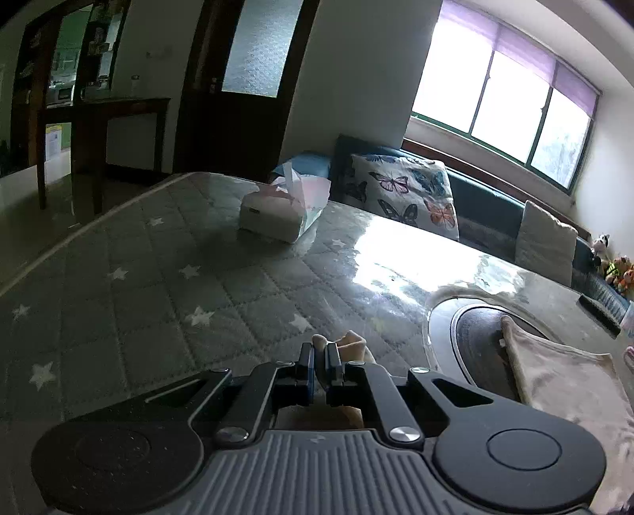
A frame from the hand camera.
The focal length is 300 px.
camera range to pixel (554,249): 163 centimeters
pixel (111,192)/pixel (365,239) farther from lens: Pixel (111,192)
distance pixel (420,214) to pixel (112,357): 153 centimeters
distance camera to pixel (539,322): 41 centimeters
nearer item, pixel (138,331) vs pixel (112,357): Pixel (112,357)
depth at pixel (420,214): 148 centimeters
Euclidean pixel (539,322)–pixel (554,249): 182 centimeters
